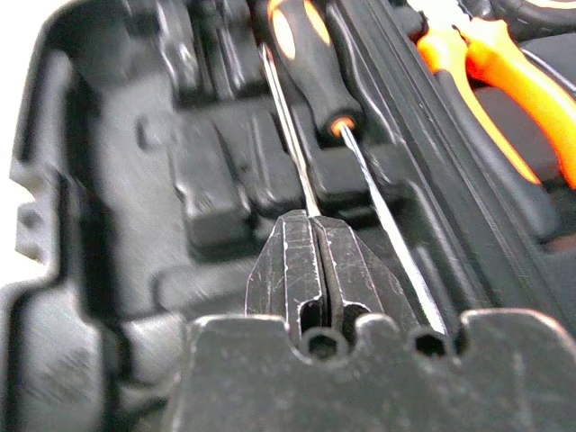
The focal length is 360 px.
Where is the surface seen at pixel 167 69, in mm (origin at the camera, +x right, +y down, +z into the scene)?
(-52, -64, 159)

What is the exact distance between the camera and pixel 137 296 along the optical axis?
0.117 metres

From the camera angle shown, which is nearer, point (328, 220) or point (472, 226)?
point (328, 220)

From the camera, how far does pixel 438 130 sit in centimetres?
13.1

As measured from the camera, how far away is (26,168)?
0.393 feet

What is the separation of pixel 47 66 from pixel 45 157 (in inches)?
1.91

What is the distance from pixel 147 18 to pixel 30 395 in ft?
0.518

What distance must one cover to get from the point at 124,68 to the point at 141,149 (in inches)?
1.92

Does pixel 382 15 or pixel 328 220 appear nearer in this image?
pixel 328 220

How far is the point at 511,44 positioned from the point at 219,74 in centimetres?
12.9

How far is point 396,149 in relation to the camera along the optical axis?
5.20 inches

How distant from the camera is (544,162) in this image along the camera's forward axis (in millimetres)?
133

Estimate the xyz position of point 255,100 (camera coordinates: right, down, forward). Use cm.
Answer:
(-1.3, -5.0, 15.7)

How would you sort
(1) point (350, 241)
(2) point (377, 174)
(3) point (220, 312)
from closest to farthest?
(1) point (350, 241) < (3) point (220, 312) < (2) point (377, 174)

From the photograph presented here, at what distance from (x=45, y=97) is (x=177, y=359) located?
0.372 feet

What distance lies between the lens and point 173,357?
106 millimetres

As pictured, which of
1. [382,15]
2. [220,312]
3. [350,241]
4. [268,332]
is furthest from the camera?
[382,15]

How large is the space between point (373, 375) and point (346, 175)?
92 mm

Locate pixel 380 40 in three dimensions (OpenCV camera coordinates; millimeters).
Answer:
(40, -74, 152)

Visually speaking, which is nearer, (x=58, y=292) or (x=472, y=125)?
(x=58, y=292)

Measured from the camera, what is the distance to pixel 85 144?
143 mm

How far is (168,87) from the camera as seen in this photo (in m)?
0.163

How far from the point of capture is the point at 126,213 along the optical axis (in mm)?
131
